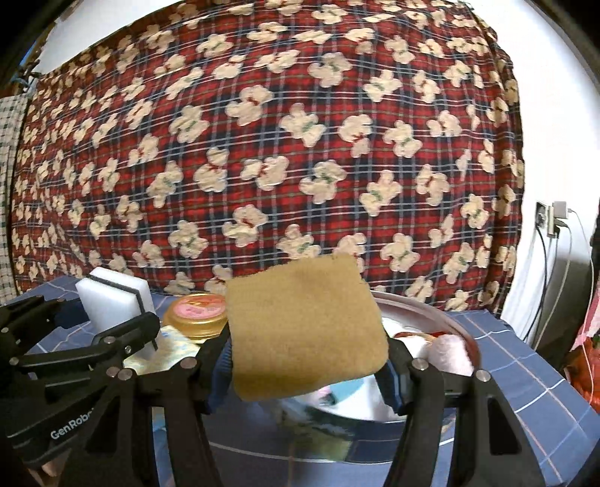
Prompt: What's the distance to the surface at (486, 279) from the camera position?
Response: 41.2 centimeters.

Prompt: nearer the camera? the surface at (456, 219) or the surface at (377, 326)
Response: The surface at (377, 326).

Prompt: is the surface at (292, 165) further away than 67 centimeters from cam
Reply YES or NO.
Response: NO.

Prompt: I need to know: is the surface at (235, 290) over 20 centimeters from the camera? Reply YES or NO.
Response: NO.

